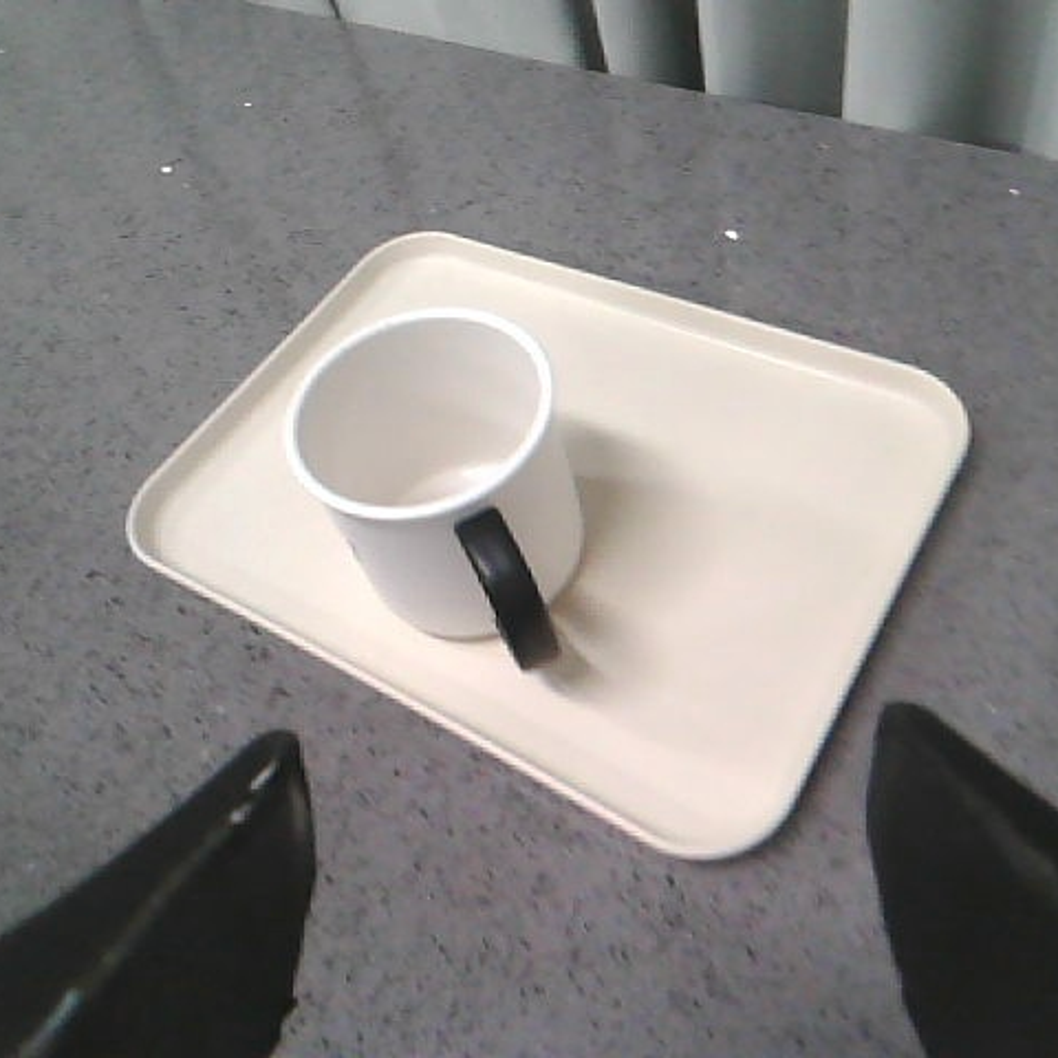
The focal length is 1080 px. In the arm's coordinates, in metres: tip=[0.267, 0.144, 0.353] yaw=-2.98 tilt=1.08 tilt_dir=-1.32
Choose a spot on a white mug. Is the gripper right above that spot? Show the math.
White mug: at (422, 439)
Where the gripper would land: below the image
Gap right in the image ~ -0.102 m
Gap up in the image ~ 0.253 m
Image right, in the arm's axes = (cos(yaw), sin(yaw)) = (cos(-2.98), sin(-2.98)) = (-0.987, -0.161)
Image up, in the arm's axes = (-sin(yaw), cos(yaw)) = (0.161, -0.987)
Move = gap right * image right + gap up * image up = -0.102 * (-0.987, -0.161) + 0.253 * (0.161, -0.987) = (0.141, -0.233) m
New position = tip + move = (0.267, 0.144) + (0.141, -0.233) = (0.408, -0.089) m
Distance to move = sqrt(0.141**2 + (-0.233)**2) = 0.272 m
Lined up (within 0.02 m)? 0.272 >= 0.02, so no
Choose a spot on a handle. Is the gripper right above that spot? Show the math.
Handle: at (501, 567)
Where the gripper would land: below the image
Gap right in the image ~ -0.056 m
Gap up in the image ~ 0.154 m
Image right, in the arm's axes = (cos(yaw), sin(yaw)) = (cos(-2.98), sin(-2.98)) = (-0.987, -0.161)
Image up, in the arm's axes = (-sin(yaw), cos(yaw)) = (0.161, -0.987)
Move = gap right * image right + gap up * image up = -0.056 * (-0.987, -0.161) + 0.154 * (0.161, -0.987) = (0.080, -0.143) m
New position = tip + move = (0.267, 0.144) + (0.080, -0.143) = (0.347, 0.001) m
Distance to move = sqrt(0.080**2 + (-0.143)**2) = 0.164 m
Lined up (within 0.02 m)? 0.164 >= 0.02, so no
